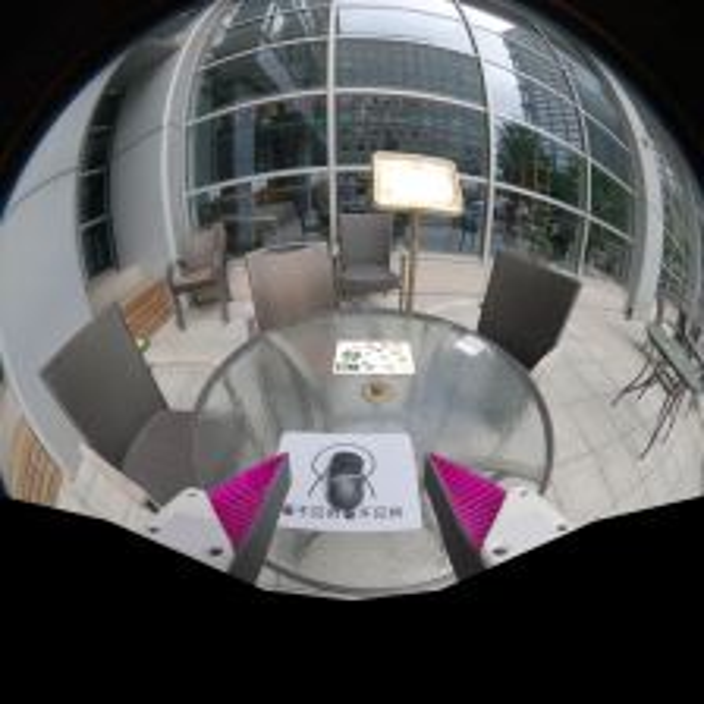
Could you work out the distance between the surface at (253,240) and the surface at (366,133), in centimeters? Just the number. 181
Could you work out the distance between the surface at (457,237) and the surface at (451,447), in centimeters? Just the number. 309
Could you work out the distance between the surface at (309,545) and the surface at (504,337), in centimeters? Just the number. 136
Camera distance of the surface at (504,337), in centimeters? Just the number. 132
camera to the surface at (457,237) distance pls
In centimeters, please. Just the number. 295
